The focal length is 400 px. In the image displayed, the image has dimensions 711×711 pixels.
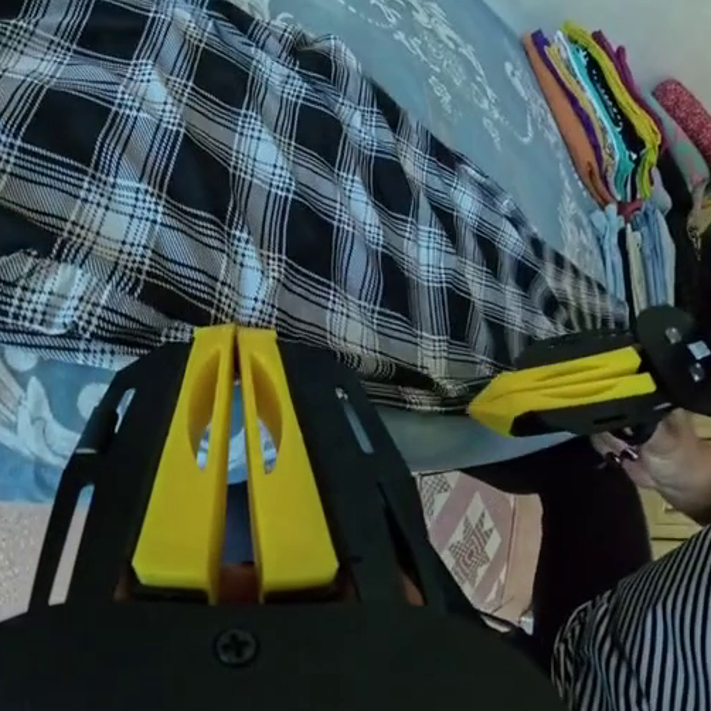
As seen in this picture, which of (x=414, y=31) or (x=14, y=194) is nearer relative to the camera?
(x=14, y=194)

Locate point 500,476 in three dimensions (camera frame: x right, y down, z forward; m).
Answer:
(0.325, 0.256, 0.843)

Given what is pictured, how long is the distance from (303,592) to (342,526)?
14 millimetres

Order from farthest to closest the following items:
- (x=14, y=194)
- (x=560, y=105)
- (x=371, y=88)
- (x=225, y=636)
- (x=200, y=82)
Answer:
(x=560, y=105) > (x=371, y=88) > (x=200, y=82) > (x=14, y=194) > (x=225, y=636)

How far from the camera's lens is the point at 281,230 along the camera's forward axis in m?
0.26

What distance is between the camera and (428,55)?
1.696ft

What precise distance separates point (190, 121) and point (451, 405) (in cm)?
30.1

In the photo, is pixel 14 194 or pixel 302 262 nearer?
pixel 14 194

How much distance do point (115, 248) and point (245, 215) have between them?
9.1cm

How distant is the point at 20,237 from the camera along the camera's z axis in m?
0.14

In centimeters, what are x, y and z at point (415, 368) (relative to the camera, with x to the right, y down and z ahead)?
(4.9, 1.1, 32.7)

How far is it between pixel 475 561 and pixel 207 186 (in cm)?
159.8

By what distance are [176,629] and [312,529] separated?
1.21 inches

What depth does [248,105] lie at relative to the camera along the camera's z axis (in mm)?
256

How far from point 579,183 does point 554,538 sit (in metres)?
0.85

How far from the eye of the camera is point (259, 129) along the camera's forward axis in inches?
10.23

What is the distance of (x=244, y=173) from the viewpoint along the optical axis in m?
0.25

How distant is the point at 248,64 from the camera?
262mm

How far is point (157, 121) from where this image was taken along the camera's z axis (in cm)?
20.4

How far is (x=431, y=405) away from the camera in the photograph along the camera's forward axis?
1.085 feet

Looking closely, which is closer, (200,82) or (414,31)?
(200,82)

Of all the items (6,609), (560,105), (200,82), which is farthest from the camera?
(560,105)

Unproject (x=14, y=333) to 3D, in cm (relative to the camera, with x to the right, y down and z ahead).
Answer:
(-15.8, -1.0, 14.0)
